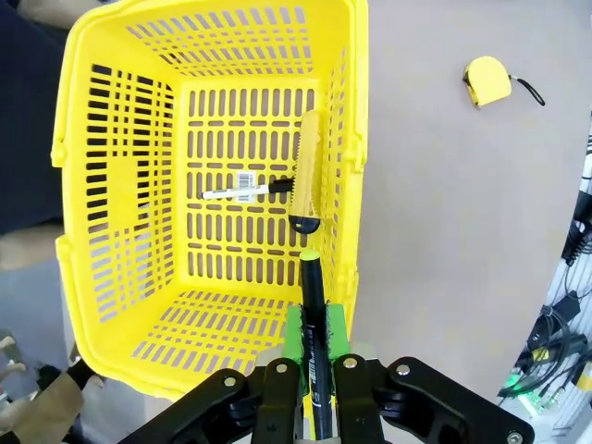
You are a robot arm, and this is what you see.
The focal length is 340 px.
Question: Ranking the spot at <120, 204> and the spot at <310, 178> by distance from the camera, which comes out farther?
Answer: The spot at <310, 178>

Question: I want to know how far the spot at <243, 253> is from the camera. In mm, please.
Answer: 431 millimetres

Question: Is the spot at <314, 60> more in the foreground than the spot at <247, 228>? (yes/no)
Answer: Yes

Question: How far does the spot at <237, 150> lie from the point of view of this shot? In mm, please.
Answer: 406 millimetres

